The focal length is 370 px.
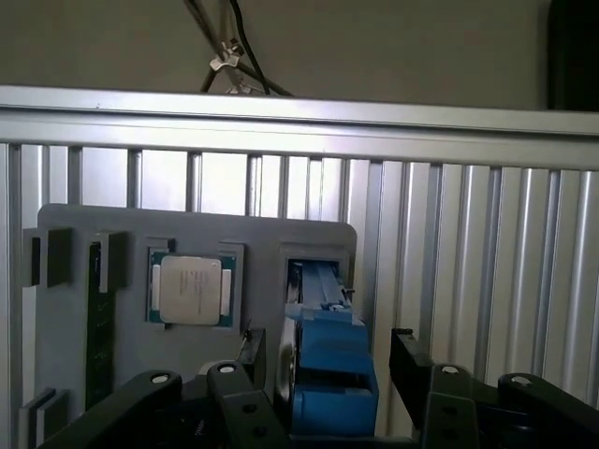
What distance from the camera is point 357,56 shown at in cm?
106.0

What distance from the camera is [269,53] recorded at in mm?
1053

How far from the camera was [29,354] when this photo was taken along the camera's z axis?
0.805 ft

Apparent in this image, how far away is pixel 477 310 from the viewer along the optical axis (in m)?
0.255

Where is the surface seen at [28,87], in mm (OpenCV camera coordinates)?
(-179, -94, 243)

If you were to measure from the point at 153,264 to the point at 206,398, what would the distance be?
14.7cm

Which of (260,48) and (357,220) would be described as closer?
(357,220)

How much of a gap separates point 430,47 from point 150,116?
1.053 meters

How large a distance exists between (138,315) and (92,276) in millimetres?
42

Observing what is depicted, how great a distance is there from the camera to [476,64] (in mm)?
1068

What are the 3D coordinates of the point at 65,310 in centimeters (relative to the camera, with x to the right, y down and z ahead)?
(-15.2, 5.2, 23.9)

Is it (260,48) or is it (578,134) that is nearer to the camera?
(578,134)

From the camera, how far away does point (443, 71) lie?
41.95 inches

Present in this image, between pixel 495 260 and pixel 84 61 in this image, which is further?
pixel 84 61

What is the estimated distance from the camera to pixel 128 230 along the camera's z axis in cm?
23.7

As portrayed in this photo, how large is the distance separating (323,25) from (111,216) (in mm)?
1017

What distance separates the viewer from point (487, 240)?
0.255 m

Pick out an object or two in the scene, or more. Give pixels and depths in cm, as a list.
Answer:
- disk [328, 360]: 10.9 cm
